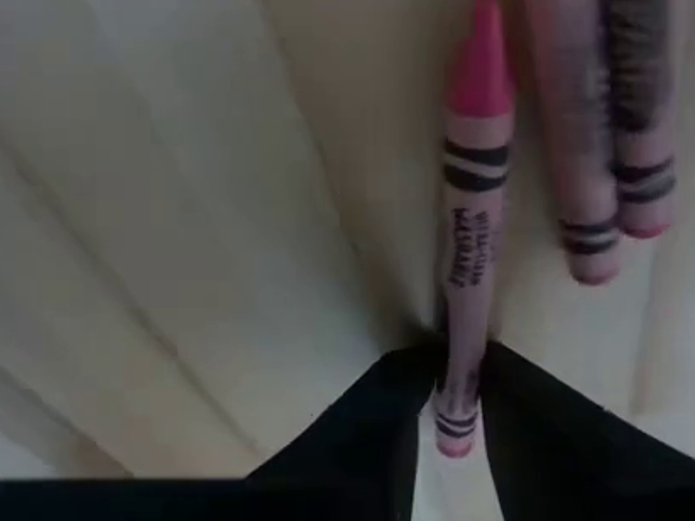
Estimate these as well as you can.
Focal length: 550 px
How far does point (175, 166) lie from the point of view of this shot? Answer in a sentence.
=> From where the picture was taken, point (175, 166) is about 7.6 cm away.
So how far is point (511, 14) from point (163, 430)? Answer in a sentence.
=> distance from point (511, 14) to point (163, 430) is roughly 9.6 cm
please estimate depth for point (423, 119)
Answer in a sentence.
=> From the lens, point (423, 119) is about 7.3 cm away.
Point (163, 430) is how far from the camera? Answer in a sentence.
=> The estimated depth of point (163, 430) from the camera is 11.2 cm.
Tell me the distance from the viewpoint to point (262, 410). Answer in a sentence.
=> From the lens, point (262, 410) is about 11.0 cm away.
